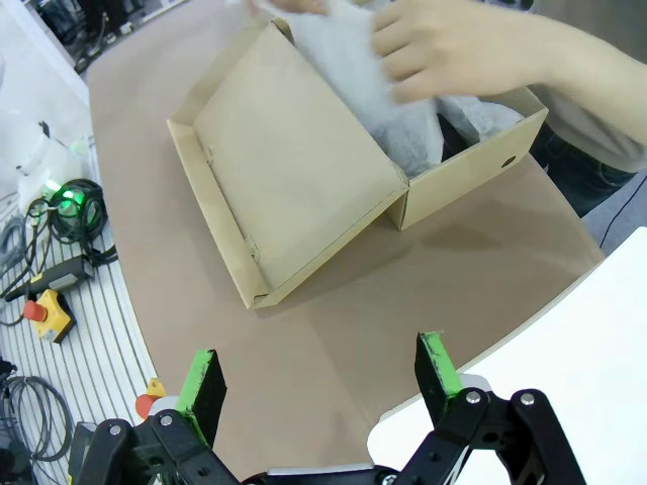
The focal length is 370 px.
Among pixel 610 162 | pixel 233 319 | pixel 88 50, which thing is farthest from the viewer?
pixel 88 50

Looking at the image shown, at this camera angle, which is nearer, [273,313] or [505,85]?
[505,85]

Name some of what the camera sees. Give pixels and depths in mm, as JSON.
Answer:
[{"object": "box", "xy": [292, 171], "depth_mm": 419}]

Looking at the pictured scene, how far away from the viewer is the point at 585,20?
1.174 feet

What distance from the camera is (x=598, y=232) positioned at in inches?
51.38

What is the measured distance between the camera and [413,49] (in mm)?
232

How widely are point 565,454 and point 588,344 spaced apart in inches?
16.35

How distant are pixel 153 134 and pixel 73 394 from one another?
51.7cm

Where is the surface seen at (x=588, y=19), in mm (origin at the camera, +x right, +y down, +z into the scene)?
(388, -336, 351)

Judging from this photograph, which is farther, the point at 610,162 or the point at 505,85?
the point at 610,162

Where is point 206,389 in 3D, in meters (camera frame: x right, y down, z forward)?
(-0.040, 0.048, 0.114)

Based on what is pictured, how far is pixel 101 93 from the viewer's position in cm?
63.1

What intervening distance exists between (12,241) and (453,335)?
3.261ft

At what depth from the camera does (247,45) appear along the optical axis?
0.464m

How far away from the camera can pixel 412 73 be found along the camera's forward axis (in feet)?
0.800

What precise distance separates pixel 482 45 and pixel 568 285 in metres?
0.330

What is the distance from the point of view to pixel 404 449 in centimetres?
35.6

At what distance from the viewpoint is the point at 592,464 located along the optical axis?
311mm
